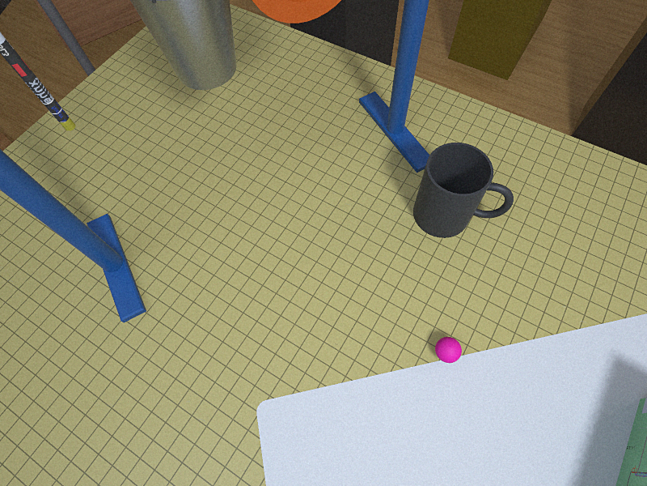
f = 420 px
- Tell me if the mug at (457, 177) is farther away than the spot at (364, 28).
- No.
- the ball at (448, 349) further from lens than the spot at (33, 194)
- Yes.
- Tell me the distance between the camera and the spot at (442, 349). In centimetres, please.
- About 47.3 centimeters.
